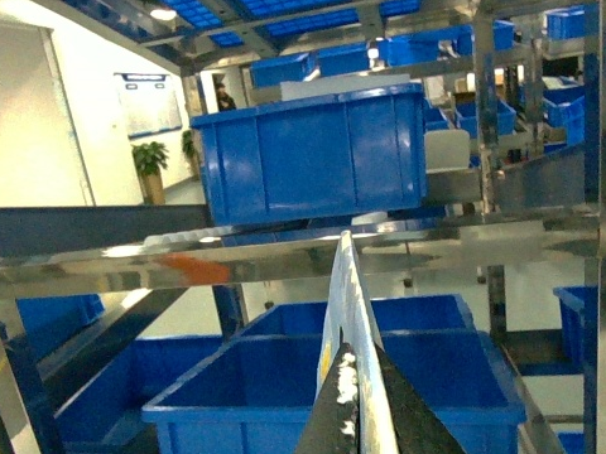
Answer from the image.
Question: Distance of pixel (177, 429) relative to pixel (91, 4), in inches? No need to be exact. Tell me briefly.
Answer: Roughly 27 in.

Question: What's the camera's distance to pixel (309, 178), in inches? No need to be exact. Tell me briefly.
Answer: Approximately 30 in.

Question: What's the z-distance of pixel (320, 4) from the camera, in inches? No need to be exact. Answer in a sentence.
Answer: Its depth is about 38 in.

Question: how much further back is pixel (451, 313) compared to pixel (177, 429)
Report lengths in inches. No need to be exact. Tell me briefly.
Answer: Around 19 in, I think.

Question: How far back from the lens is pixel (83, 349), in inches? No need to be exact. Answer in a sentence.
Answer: That's 32 in.

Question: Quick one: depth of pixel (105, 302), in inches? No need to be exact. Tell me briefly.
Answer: About 40 in from the camera.

